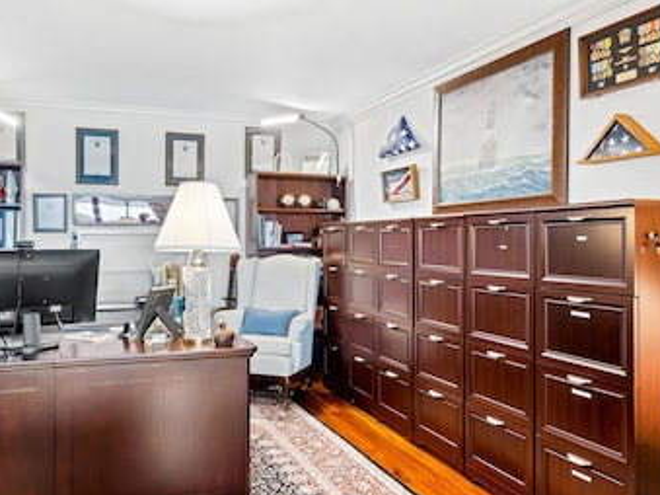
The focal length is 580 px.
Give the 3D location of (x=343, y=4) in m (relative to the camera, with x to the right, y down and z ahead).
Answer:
(0.06, -1.27, 3.06)

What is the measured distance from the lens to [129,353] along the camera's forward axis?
2.33 meters

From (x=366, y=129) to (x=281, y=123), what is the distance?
783mm

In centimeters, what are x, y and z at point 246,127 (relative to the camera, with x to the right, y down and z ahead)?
(-82, -115, 553)

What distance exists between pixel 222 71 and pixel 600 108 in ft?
8.04

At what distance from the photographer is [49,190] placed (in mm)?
4863

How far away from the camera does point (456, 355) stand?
3.29m

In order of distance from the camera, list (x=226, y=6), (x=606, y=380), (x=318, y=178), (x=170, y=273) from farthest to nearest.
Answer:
(x=318, y=178), (x=170, y=273), (x=226, y=6), (x=606, y=380)

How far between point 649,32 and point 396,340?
2.18 m

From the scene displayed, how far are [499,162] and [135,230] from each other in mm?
3177

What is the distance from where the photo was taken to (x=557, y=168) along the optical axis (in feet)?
10.8

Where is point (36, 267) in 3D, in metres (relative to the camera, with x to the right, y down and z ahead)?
(-1.24, 0.08, 2.33)

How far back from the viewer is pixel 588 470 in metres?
2.50

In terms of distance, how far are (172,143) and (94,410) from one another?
3.48 metres

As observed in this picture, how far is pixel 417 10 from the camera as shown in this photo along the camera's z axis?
3160 millimetres

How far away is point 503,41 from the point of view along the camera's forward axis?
11.7ft

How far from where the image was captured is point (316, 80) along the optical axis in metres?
4.44

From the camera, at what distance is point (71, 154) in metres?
4.94

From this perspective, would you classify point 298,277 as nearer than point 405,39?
No

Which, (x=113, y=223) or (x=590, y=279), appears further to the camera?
(x=113, y=223)

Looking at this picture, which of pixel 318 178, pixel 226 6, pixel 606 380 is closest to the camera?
pixel 606 380

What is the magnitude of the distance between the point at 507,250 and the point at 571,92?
0.97 meters

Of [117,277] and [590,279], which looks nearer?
[590,279]
